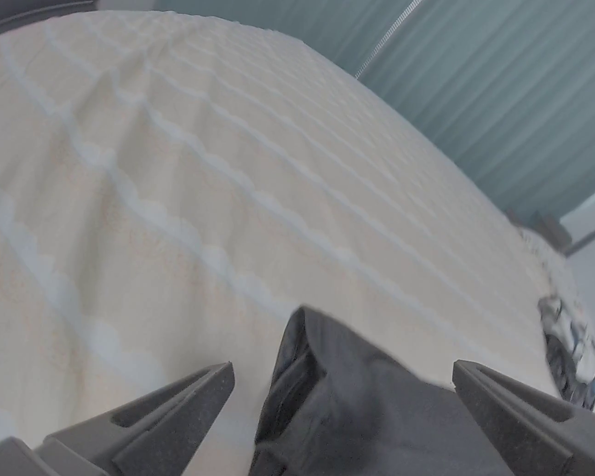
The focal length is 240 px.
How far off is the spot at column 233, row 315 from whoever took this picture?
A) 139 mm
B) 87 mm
A)

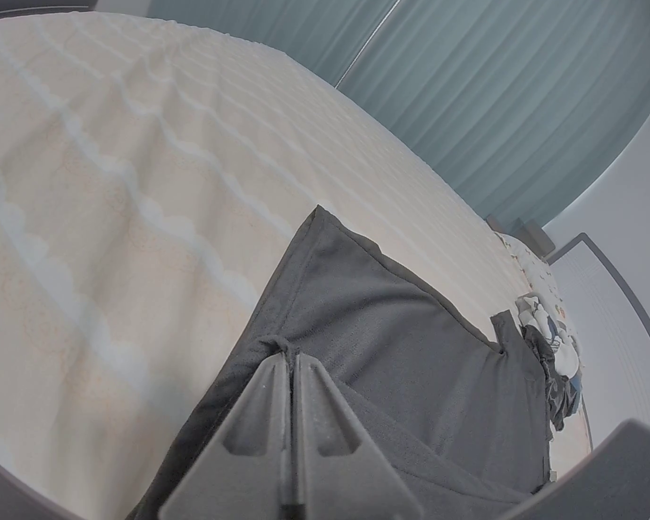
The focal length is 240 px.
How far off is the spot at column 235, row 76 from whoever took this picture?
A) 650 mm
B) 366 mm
B)

